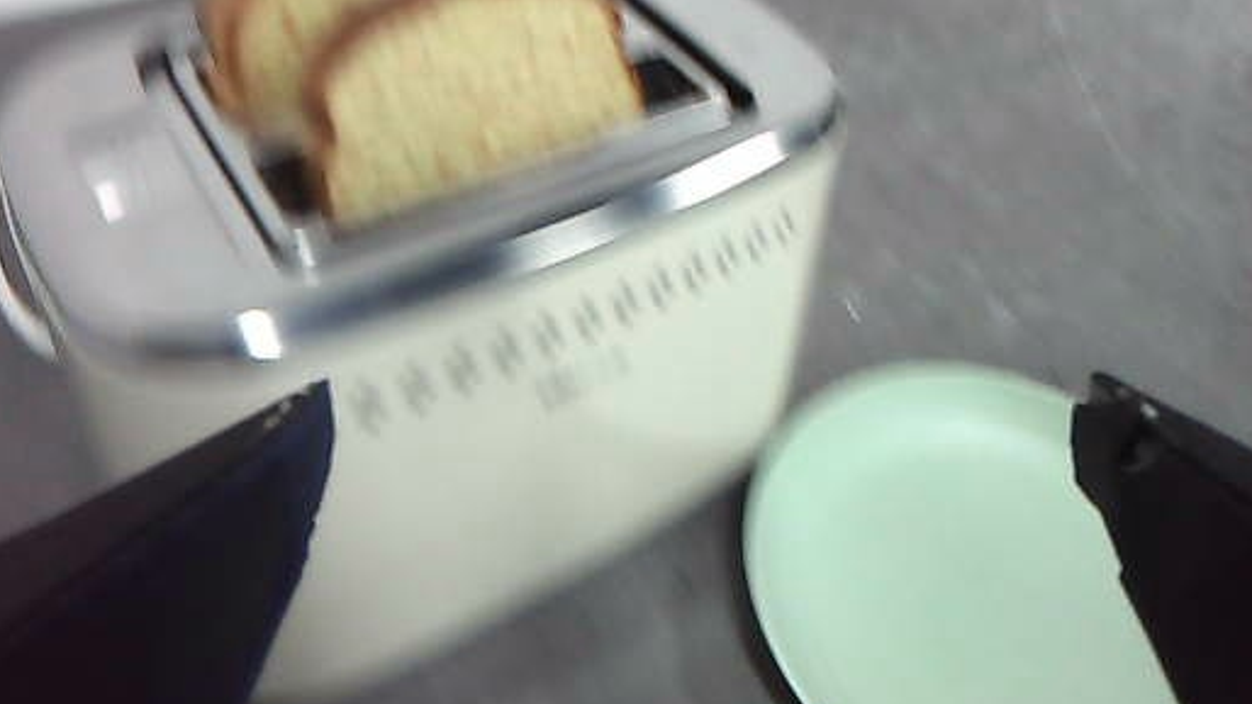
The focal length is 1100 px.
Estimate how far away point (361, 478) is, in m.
0.314
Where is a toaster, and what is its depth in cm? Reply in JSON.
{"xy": [554, 349], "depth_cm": 33.0}
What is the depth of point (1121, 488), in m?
0.122
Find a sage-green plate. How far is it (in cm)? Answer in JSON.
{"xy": [948, 622], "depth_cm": 43.2}
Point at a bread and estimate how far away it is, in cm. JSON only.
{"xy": [466, 79], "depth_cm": 32.2}
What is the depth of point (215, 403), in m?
0.274
